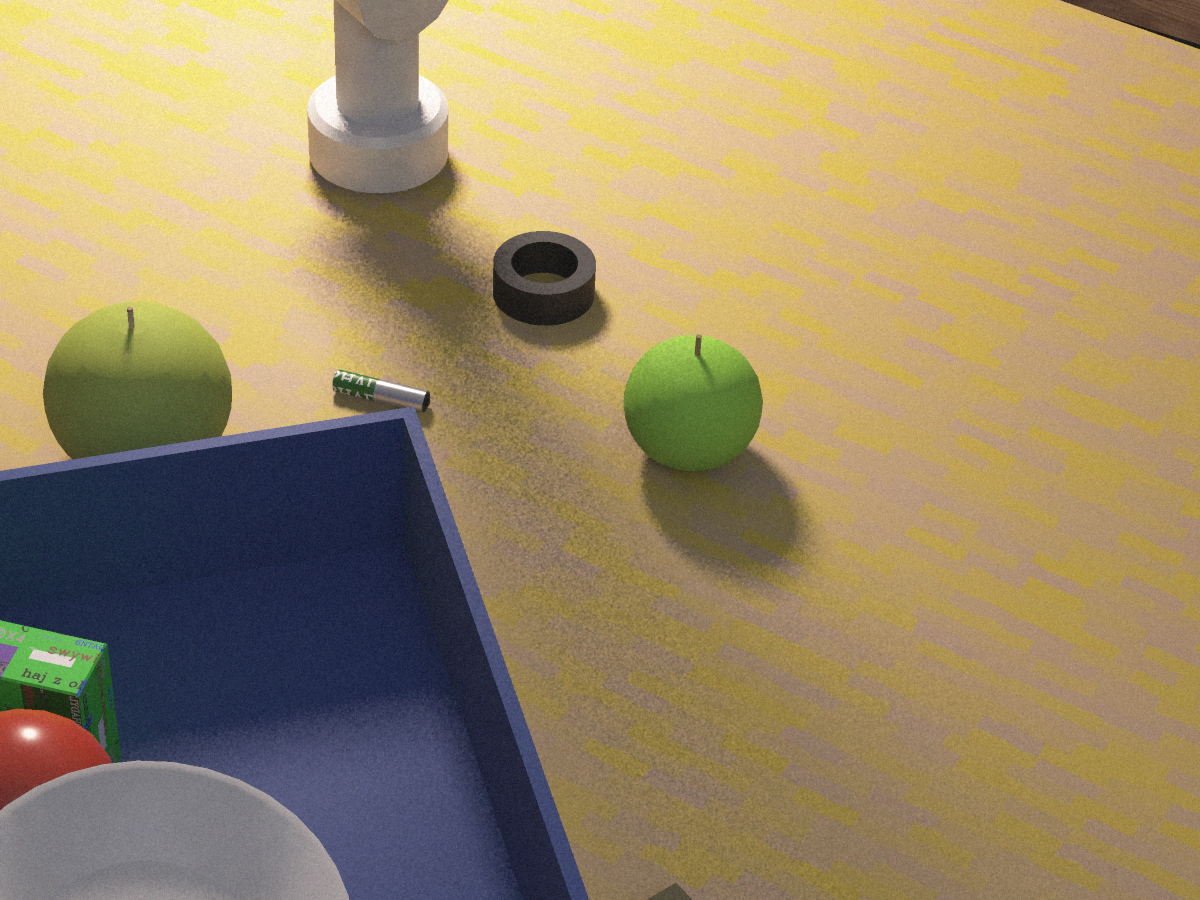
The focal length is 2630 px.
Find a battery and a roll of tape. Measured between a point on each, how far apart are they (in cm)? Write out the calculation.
Battery: pixel (380, 390), depth ≈ 119.4 cm
Roll of tape: pixel (544, 296), depth ≈ 123.5 cm
Offset in the image plane ≈ 8.6 cm
Depth offset = 123.5 - 119.4 = 4.1 cm
Straight-line distance = sqrt(offset in the image plane^2 + depth offset^2) = sqrt(8.6^2 + 4.1^2) = 9.5 cm
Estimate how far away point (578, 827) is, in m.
1.021
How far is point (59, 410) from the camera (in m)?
1.115
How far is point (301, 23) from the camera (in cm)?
143.0
